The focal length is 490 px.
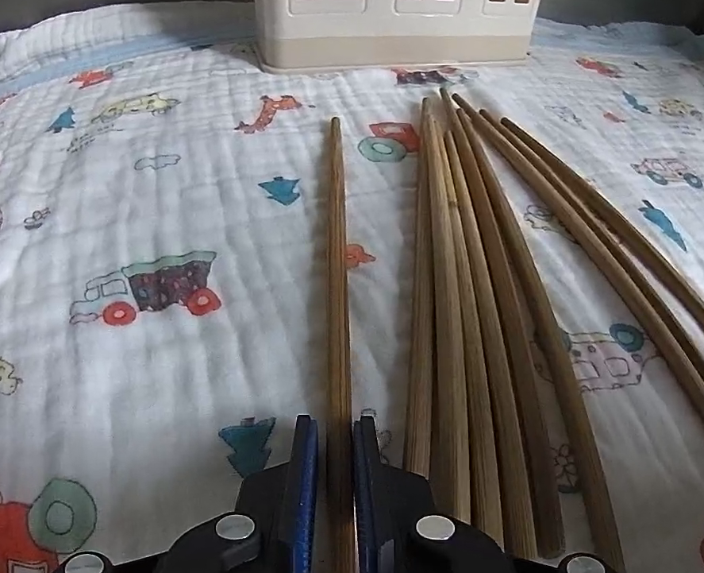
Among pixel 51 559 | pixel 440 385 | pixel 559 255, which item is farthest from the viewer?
pixel 559 255

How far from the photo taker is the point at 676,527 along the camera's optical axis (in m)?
0.109

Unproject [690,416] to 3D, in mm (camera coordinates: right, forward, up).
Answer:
(117, 135, -43)

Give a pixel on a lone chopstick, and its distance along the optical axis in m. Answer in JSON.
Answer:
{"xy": [340, 350], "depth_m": 0.145}

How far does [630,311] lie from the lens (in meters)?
0.164

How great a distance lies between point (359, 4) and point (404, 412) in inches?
9.02

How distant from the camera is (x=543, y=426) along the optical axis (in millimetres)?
128

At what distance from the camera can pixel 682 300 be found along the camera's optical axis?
16.7cm

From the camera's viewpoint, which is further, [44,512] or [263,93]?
[263,93]

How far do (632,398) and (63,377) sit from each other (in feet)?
0.598

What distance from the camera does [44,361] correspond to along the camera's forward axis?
0.134m

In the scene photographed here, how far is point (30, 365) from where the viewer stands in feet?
0.435

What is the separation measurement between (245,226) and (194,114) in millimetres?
95

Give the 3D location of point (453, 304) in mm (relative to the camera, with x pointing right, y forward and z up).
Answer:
(32, 152, -6)

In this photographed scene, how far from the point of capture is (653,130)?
270mm

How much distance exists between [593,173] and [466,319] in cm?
12.9

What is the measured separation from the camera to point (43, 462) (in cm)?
11.2

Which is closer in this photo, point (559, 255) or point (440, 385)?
point (440, 385)

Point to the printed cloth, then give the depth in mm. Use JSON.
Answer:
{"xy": [12, 270], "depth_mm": 158}
